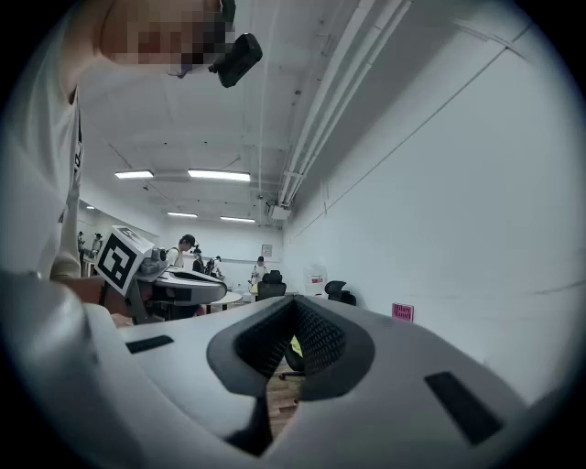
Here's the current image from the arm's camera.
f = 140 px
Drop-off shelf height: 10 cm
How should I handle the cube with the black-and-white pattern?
Hold it by its edges so the printed pattern stays clean and uncovered.
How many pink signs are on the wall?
One pink sign.
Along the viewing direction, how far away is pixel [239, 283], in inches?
Close to 218.1in.
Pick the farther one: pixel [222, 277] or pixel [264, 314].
Pixel [222, 277], it's more distant.
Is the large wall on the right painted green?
No, the wall on the right is white.
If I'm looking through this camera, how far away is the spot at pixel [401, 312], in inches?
Looks like 27.5in.
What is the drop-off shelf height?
The drop-off shelf height is 10 cm.
